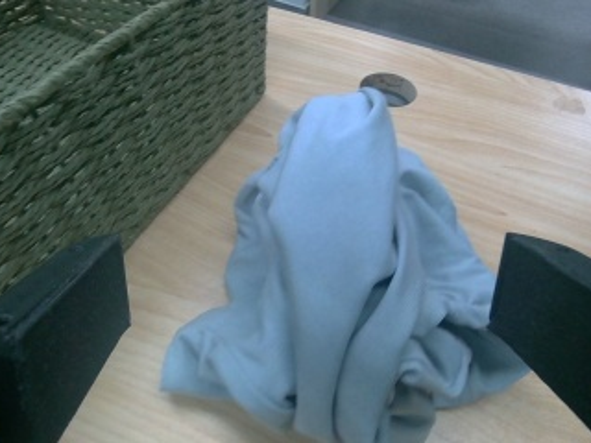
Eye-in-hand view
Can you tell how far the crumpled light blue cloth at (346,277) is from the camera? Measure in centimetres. 13.8 cm.
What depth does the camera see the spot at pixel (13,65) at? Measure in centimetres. 34.4 cm.
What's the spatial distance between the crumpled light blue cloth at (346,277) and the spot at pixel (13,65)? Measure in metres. 0.375 m.
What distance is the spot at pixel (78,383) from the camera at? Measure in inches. 2.7 in.
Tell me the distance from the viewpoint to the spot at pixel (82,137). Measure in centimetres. 17.2 cm.
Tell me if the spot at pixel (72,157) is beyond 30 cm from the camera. No.
